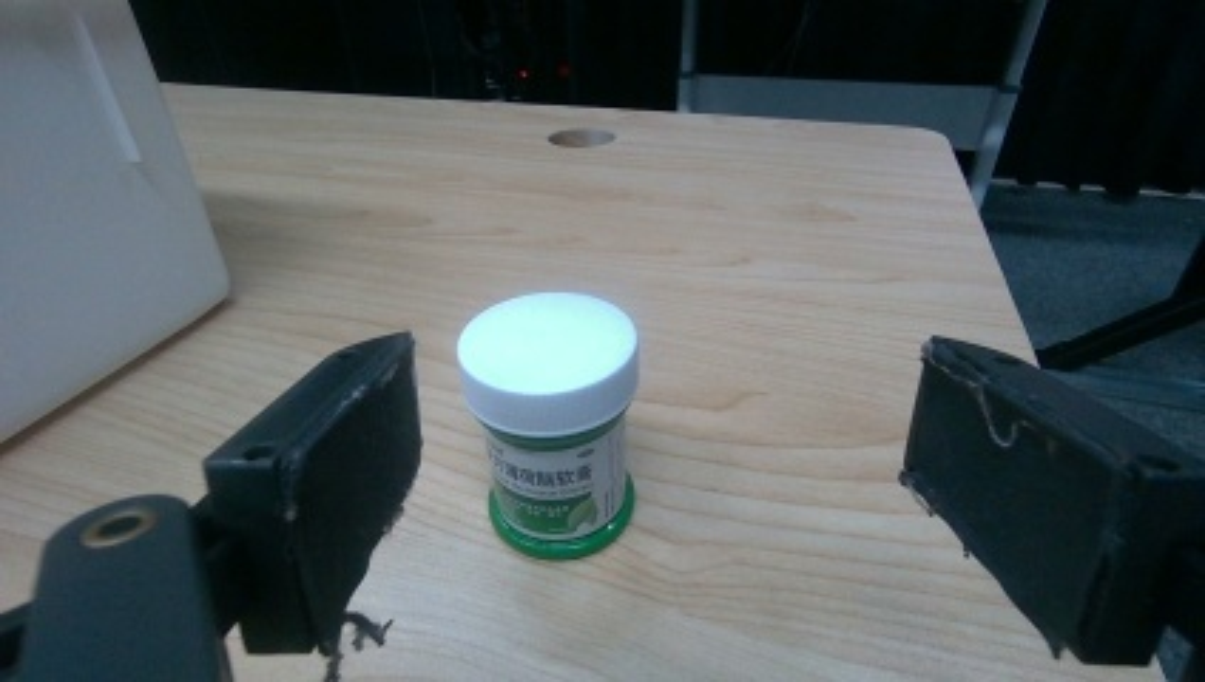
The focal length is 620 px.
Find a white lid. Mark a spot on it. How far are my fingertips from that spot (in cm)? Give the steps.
Where the fingertips would meet: at (650, 376), depth ≈ 11.2 cm
White lid: at (547, 348), depth ≈ 13.4 cm
Forward = object depth - fingertip depth = 13.4 - 11.2 = 2.2 cm
Right of the fingertips ≈ -2.1 cm
Down from the fingertips ≈ -0.5 cm
Total distance = √(forward² + right² + down²) = √(2.2² + (-2.1)² + (-0.5)²) = 3.1 cm
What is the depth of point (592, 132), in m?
0.46
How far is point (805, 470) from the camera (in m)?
0.18
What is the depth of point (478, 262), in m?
0.29
